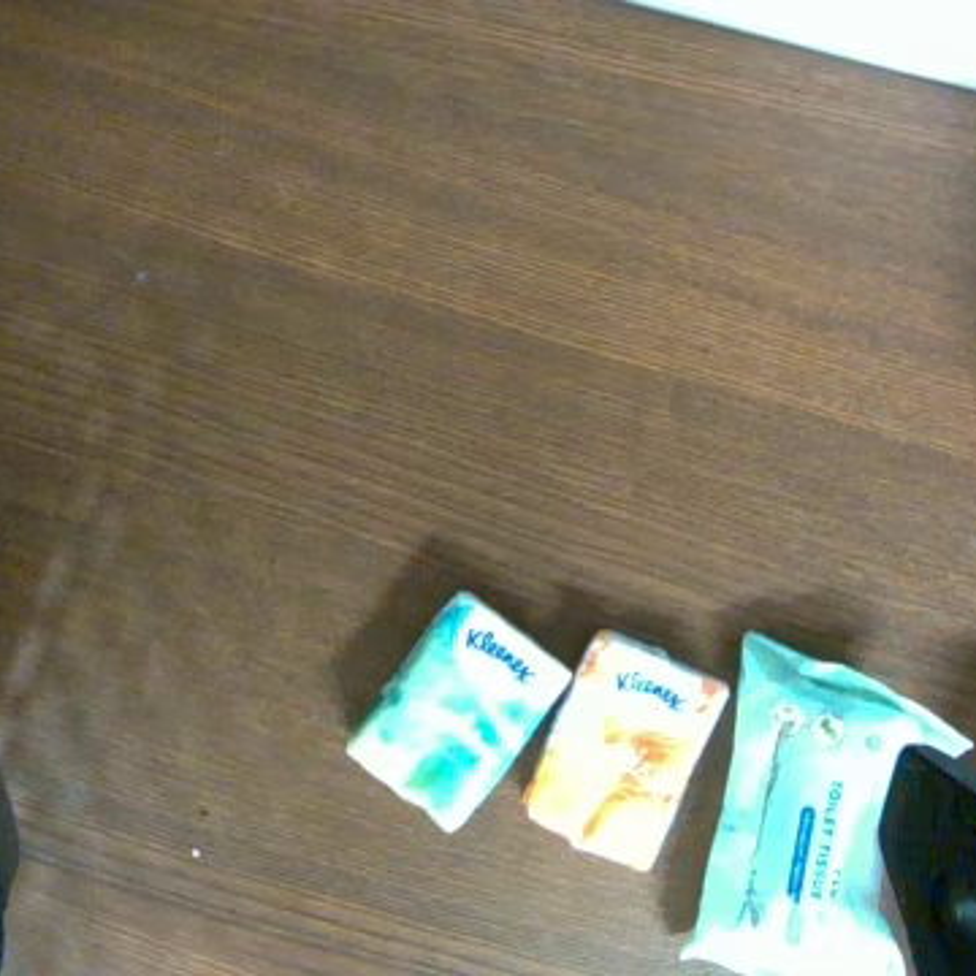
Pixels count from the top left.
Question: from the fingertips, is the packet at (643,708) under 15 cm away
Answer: no

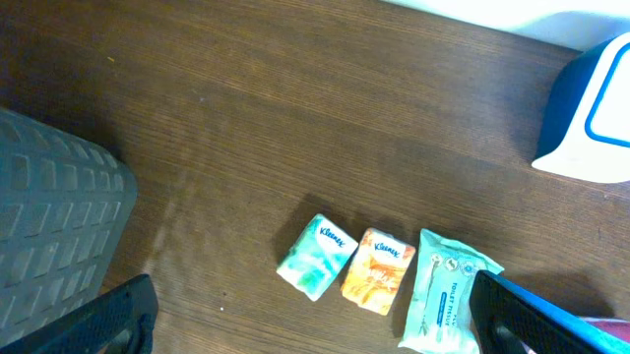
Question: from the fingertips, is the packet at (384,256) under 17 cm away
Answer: no

